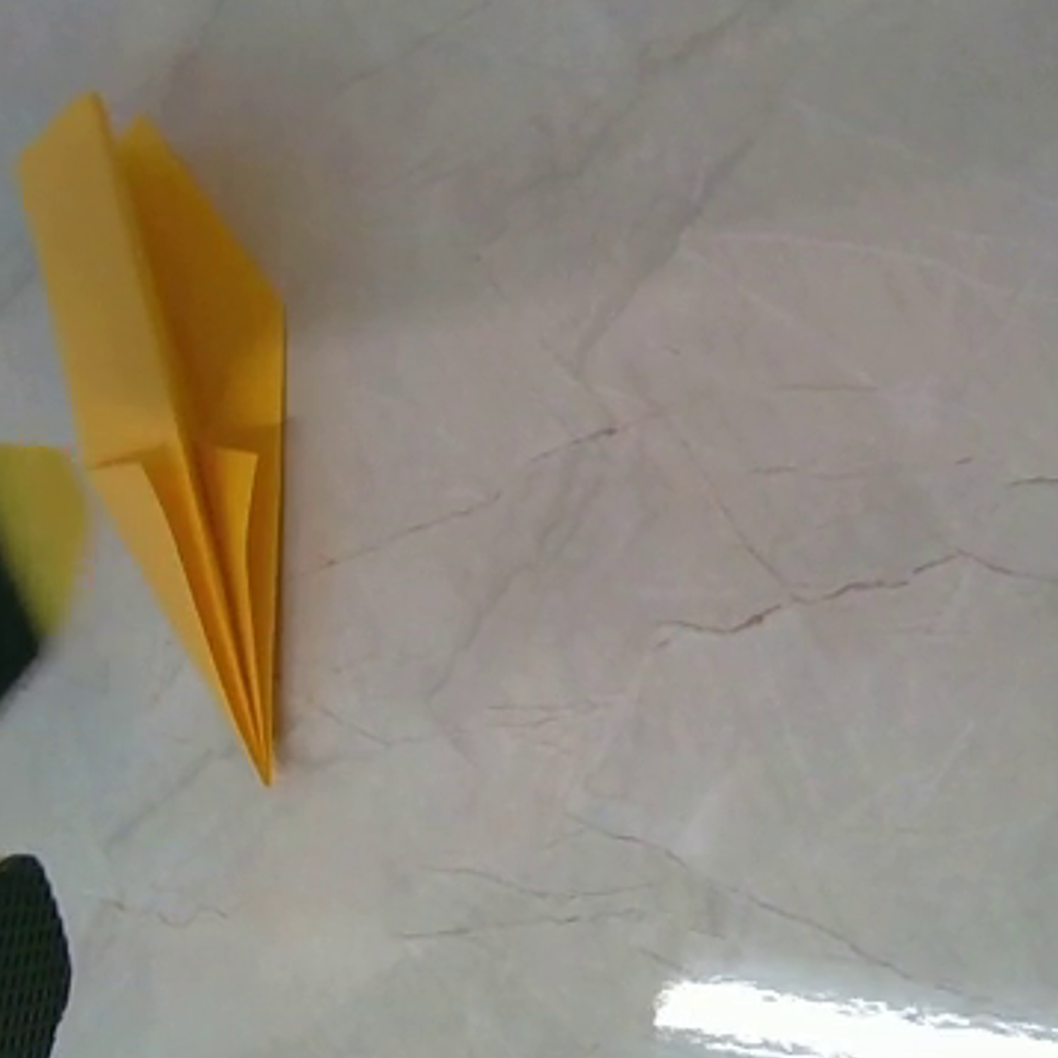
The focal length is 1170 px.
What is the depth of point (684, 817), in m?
0.25
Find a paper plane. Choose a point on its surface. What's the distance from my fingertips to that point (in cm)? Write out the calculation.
Where the fingertips would meet: at (619, 912), depth: about 9.3 cm
Paper plane: at (175, 394), depth: about 31.2 cm
Ahead = object depth - fingertip depth = 31.2 - 9.3 = 21.9 cm
Right of the fingertips: about -11.6 cm
Down from the fingertips: about -5.7 cm
Straight-line distance = sqrt(ahead^2 + right^2 + down^2) = sqrt(21.9^2 + (-11.6)^2 + (-5.7)^2) = 25.4 cm
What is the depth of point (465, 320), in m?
0.29
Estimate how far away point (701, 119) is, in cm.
25.0
